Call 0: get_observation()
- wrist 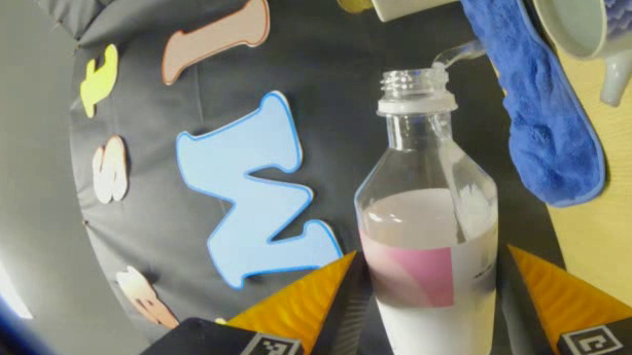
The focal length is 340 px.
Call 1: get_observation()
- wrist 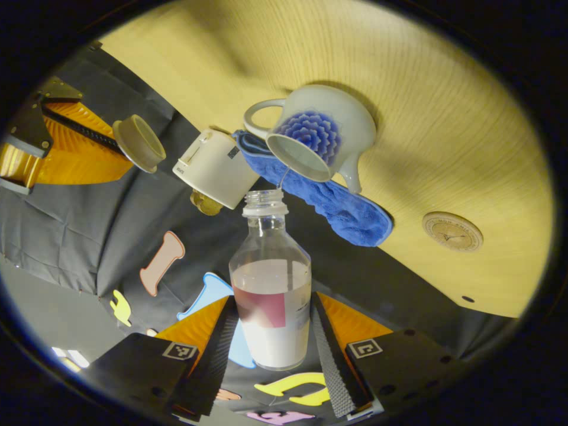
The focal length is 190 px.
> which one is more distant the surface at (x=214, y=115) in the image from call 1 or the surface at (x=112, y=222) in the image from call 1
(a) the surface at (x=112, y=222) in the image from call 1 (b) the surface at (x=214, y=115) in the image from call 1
(a)
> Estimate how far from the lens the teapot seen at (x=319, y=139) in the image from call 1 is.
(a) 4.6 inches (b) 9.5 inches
(a)
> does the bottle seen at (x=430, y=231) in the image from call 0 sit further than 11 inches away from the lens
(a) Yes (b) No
(b)
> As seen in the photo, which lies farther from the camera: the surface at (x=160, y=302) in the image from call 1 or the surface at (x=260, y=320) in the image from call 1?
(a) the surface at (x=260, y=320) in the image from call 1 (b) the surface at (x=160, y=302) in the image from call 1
(b)
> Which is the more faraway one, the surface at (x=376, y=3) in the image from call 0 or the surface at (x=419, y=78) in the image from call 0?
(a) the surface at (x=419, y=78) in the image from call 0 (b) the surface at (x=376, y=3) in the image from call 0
(b)
